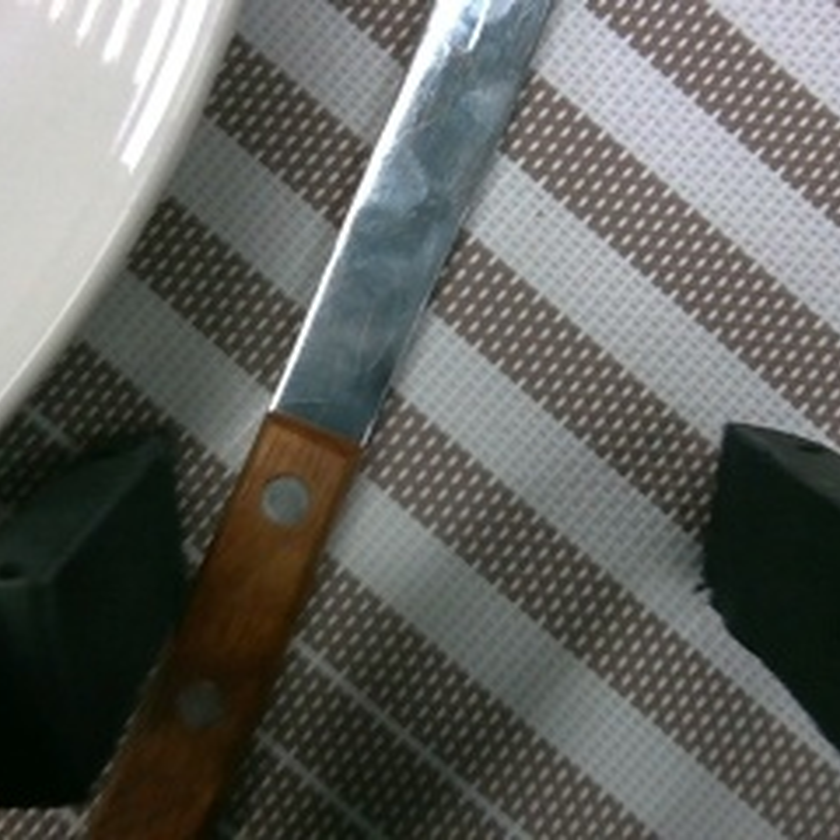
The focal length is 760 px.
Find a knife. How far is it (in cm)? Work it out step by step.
Location: (201, 708)
Endpoints: (273, 397), (366, 437)
Size in pixels = √((366 - 273)² + (437 - 397)²) = 101 px
Physical size ≈ 1.5 cm
Distance = focal length × physical size / size in pixels = 760 × 1.5 / 101 = 11.3 cm
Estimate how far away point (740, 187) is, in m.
0.11
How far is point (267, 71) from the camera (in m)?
0.11
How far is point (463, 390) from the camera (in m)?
0.11
